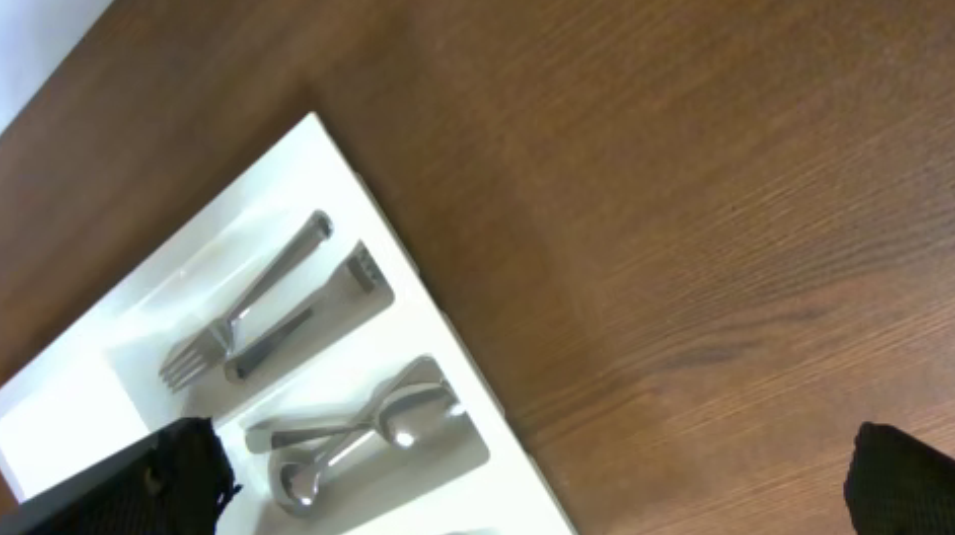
**How far is the fork at 209,347 from where the fingertips are? (in mm)**
449

**Estimate how much forward motion is left before the fingertips come level with the metal cutlery handle at 315,234. (in mm)**
311

**Quick one: lateral offset from the jaws to the metal cutlery handle at 315,234? (in mm) Positive means right.**
-143

